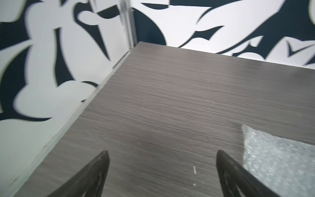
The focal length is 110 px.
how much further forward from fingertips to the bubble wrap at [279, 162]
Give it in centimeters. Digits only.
5.3
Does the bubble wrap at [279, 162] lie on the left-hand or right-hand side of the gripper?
right
